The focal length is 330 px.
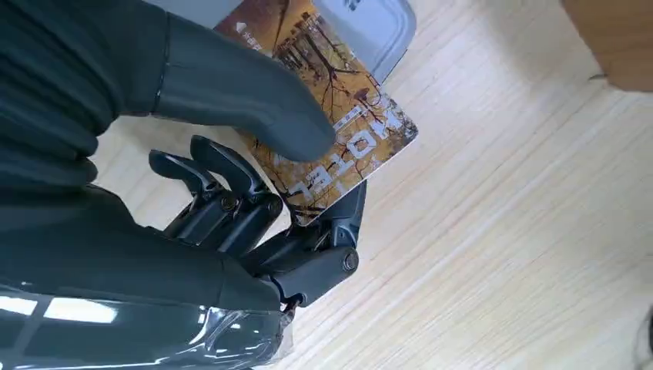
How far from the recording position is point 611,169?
0.754 ft

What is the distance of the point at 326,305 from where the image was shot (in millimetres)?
246

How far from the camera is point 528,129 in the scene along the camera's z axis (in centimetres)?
21.3

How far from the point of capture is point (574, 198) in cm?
23.5

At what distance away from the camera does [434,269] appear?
24.1cm

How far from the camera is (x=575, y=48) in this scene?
0.198m

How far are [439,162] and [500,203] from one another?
5.7 cm

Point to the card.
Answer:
(339, 150)

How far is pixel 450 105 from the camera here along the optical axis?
202 millimetres

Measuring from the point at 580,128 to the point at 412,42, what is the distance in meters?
0.129

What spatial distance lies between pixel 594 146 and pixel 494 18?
0.378 ft

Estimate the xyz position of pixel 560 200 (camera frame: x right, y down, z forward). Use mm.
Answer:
(166, 9, 235)

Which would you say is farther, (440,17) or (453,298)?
(453,298)

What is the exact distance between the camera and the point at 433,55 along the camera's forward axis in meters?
0.190

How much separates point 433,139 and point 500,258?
109 millimetres

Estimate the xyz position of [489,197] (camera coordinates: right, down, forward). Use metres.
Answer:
(0.111, 0.007, 0.227)
